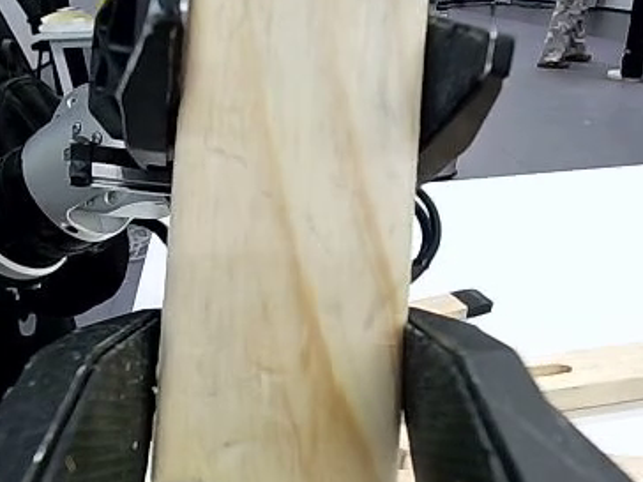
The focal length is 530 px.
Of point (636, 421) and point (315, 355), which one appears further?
point (636, 421)

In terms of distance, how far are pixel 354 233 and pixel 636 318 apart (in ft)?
1.449

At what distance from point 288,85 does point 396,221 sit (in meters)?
0.027

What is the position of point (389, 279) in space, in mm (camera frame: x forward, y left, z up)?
(85, -11, -6)

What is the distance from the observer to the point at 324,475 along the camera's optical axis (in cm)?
7.9

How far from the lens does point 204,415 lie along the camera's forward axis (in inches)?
3.16

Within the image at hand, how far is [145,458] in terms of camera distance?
0.082 m

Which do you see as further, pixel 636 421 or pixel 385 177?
pixel 636 421

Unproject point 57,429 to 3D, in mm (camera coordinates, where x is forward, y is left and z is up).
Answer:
(61, 32, -23)

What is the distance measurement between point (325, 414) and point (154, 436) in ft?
0.093

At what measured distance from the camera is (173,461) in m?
0.080

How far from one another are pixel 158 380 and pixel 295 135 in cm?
4.5

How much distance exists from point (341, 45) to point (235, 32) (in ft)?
0.054

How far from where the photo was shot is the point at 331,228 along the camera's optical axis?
0.272 ft

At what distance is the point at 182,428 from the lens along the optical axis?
0.080 m

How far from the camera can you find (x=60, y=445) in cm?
6.0

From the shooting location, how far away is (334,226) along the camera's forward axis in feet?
0.272

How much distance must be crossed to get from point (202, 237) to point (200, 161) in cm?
1.2

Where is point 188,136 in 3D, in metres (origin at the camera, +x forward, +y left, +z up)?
(0.085, 0.021, 0.016)

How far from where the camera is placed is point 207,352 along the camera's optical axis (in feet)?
0.266

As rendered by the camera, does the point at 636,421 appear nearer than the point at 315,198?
No
